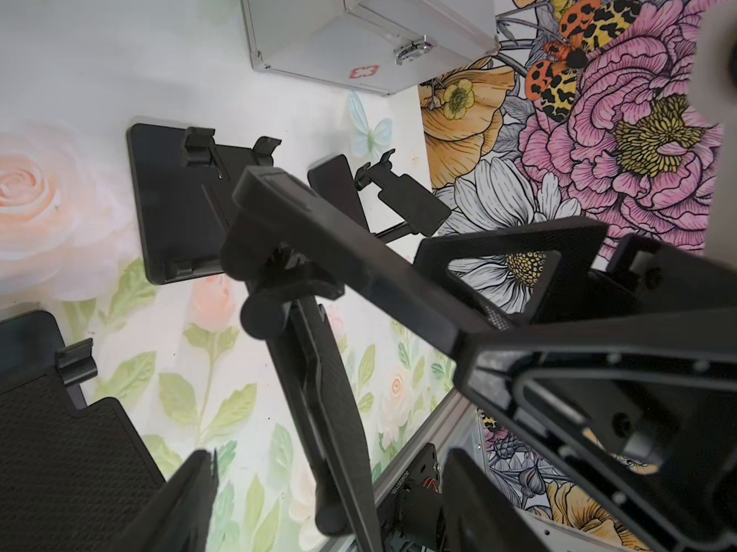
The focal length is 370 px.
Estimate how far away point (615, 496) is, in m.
0.093
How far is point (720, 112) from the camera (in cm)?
11.5
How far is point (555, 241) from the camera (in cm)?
15.5
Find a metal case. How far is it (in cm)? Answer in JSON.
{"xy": [371, 16], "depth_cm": 31.0}
